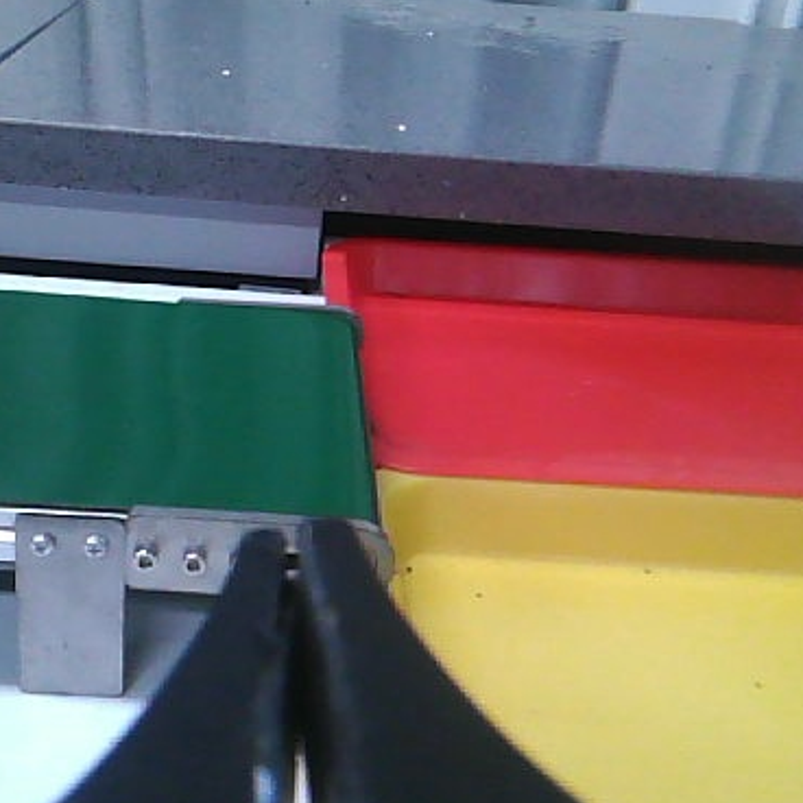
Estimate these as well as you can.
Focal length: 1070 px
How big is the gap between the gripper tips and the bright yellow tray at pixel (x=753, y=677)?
31.2 cm
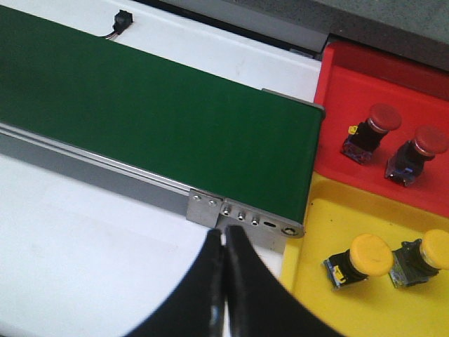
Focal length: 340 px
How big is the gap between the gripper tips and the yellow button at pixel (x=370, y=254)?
22.5 cm
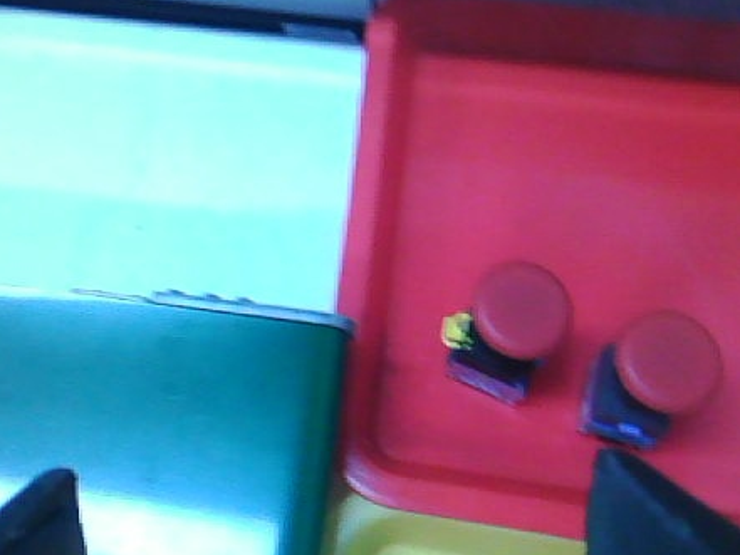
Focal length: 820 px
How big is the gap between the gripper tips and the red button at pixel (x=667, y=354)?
22.0 cm
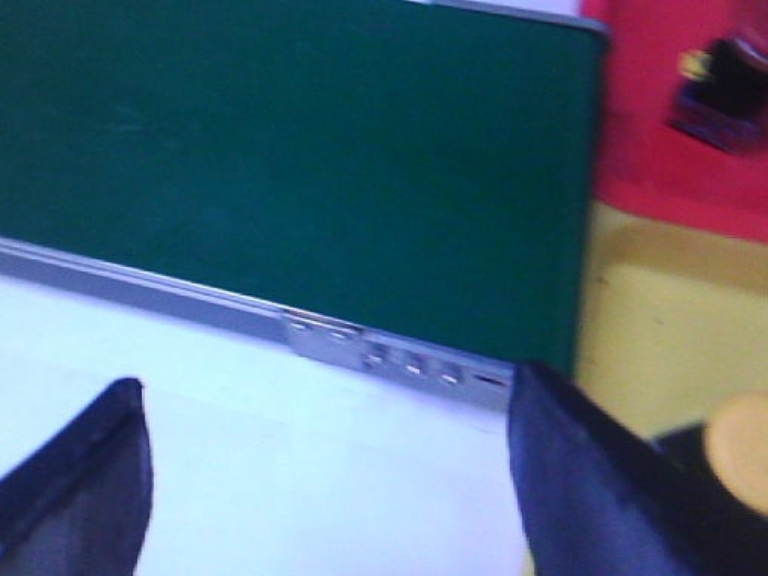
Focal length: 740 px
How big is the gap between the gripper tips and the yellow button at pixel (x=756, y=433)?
19.8 cm
